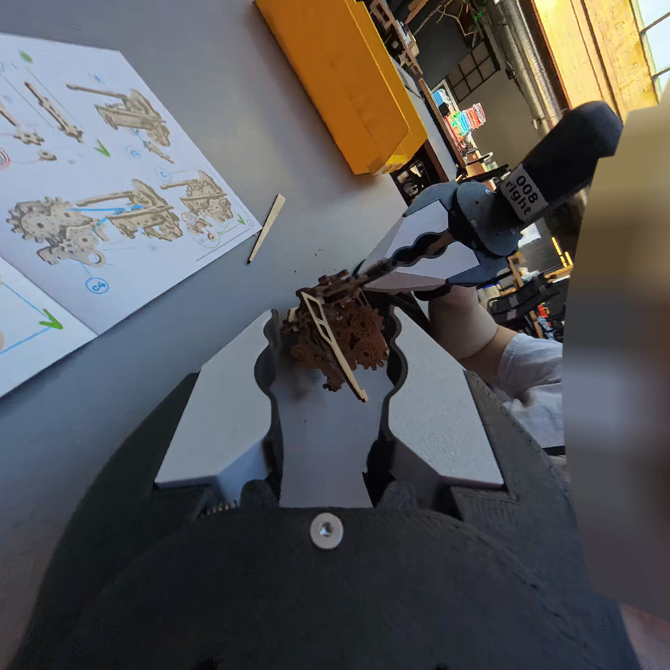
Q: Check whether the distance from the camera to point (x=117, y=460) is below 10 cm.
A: Yes
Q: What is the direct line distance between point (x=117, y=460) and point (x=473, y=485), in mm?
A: 82
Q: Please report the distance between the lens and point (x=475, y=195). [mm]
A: 241
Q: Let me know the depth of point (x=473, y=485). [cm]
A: 6.1
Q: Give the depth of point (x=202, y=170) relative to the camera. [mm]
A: 213
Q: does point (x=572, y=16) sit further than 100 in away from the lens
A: Yes
